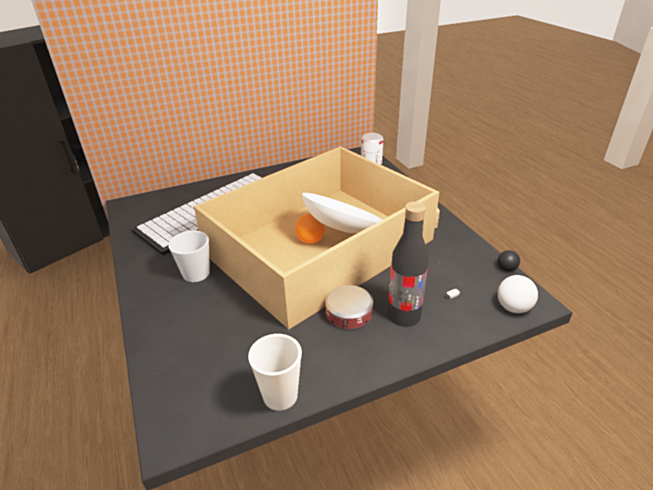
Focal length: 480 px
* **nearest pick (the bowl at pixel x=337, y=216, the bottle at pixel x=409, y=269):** The bottle.
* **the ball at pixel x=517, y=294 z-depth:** 835mm.
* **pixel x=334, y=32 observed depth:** 1227mm.
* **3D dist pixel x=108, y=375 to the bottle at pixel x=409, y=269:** 1349mm.
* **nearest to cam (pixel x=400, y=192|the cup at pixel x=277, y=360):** The cup at pixel x=277, y=360.
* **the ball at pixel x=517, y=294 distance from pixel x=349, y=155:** 514mm.
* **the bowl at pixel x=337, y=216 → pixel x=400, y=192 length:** 212mm.
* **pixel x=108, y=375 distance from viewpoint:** 1691mm.
